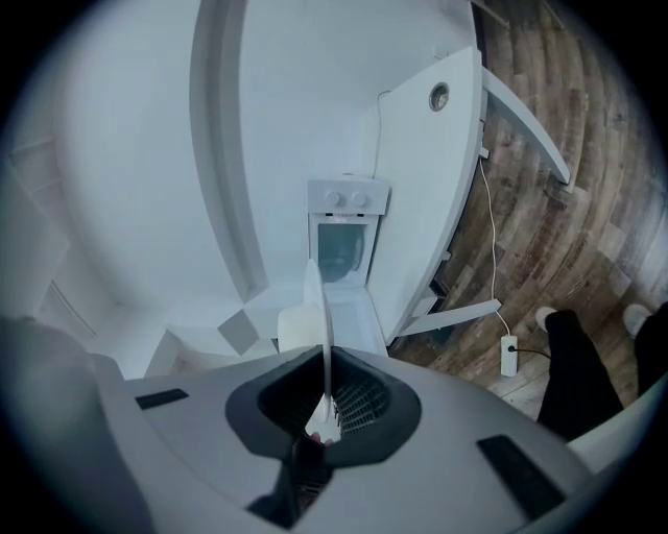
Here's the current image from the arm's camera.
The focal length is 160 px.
Input: Let me know the depth of point (311, 335).
Output: 0.117 m
Input: What distance separates point (386, 146) from the camera?
Output: 0.439 m
Input: Between point (386, 146) and point (444, 185), what's the distance?
Output: 0.320 m
Input: Work out how far point (266, 256) is from the camera's viewpoint.
Output: 0.907 m
Input: Of point (405, 281) and point (472, 238), is the latter farther from the camera? Answer yes or no.
Output: Yes
Input: Would point (444, 185) be farther from the viewpoint than point (333, 185)? Answer yes or no.
Output: No
